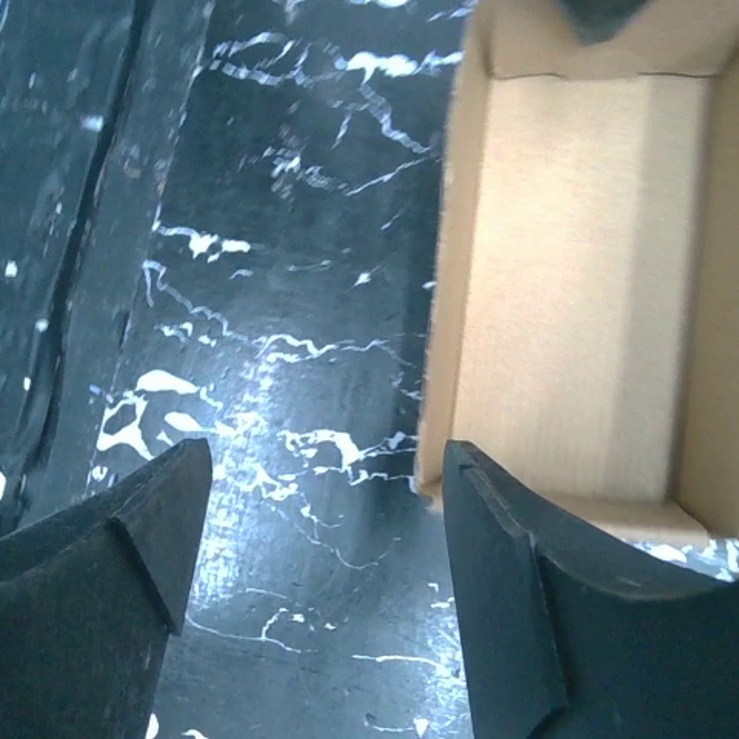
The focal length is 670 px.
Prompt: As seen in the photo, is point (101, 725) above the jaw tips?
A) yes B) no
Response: B

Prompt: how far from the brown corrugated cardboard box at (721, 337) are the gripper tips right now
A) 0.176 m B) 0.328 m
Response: A

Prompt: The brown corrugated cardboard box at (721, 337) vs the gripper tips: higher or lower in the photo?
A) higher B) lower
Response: A

